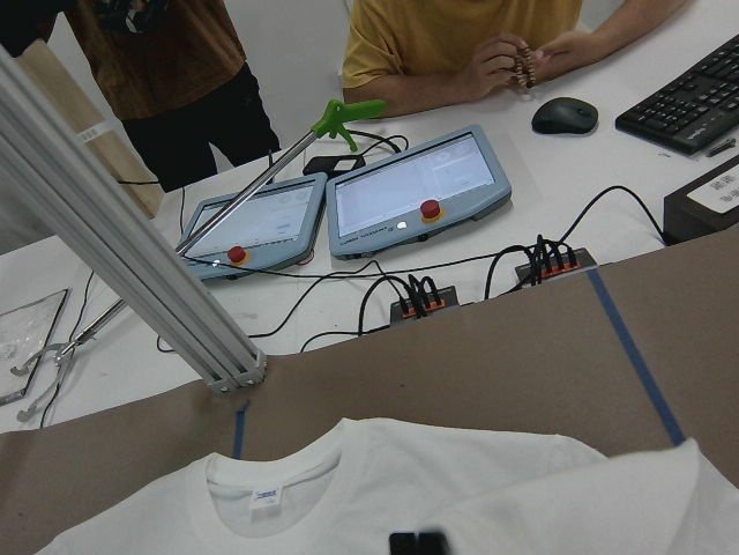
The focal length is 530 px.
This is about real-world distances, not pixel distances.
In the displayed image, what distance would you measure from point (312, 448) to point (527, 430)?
206 mm

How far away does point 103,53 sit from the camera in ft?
4.297

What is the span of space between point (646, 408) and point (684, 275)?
15.0 cm

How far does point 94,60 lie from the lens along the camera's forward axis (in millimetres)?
1339

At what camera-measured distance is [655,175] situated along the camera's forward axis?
75.1 cm

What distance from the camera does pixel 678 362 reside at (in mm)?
456

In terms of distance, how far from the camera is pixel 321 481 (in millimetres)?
499

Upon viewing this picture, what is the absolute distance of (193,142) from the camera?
1.478m

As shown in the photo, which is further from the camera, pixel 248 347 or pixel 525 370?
pixel 248 347

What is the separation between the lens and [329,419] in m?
0.544

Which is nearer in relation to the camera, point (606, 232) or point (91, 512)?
point (91, 512)

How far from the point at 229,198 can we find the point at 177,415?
569 mm

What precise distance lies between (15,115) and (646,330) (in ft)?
1.769

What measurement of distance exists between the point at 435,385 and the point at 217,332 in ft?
0.744

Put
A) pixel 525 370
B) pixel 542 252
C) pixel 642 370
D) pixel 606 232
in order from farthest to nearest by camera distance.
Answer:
pixel 606 232 → pixel 542 252 → pixel 525 370 → pixel 642 370

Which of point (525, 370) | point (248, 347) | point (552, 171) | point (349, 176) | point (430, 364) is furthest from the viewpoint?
point (349, 176)

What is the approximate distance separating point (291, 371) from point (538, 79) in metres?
0.730

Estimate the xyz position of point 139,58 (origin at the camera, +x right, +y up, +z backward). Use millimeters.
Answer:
(-570, 534, -1312)

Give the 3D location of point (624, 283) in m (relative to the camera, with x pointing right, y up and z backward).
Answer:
(0.250, -0.008, -0.527)

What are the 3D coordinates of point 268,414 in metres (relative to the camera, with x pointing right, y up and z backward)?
(-0.110, -0.149, -0.574)

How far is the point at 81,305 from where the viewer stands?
3.477 ft

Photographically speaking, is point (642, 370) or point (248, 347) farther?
point (248, 347)

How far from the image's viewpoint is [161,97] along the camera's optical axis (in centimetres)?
137.1
